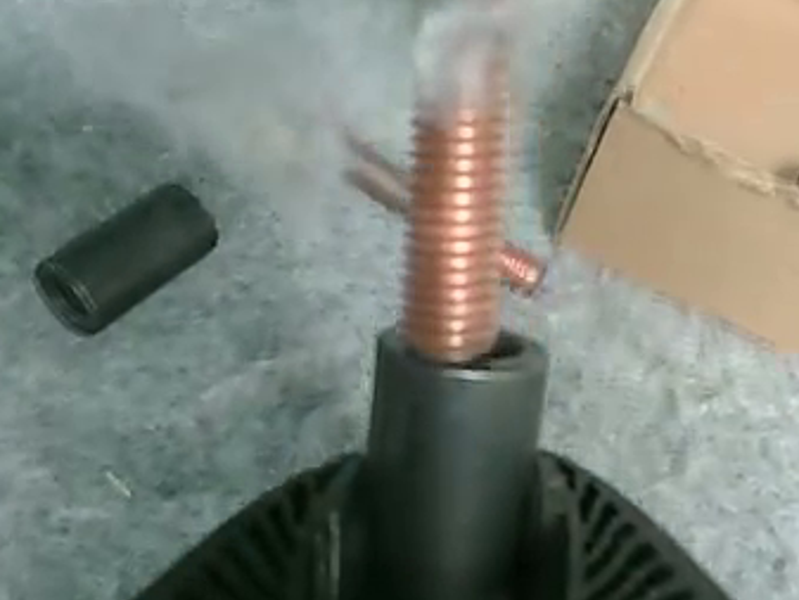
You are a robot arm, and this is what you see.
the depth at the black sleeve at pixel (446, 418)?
Close to 11.2 centimeters.
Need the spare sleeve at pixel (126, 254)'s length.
It measures roughly 3.7 centimeters.
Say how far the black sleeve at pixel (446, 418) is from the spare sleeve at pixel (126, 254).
roughly 12.8 centimeters
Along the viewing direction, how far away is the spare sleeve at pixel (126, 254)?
21.7 centimeters or so.
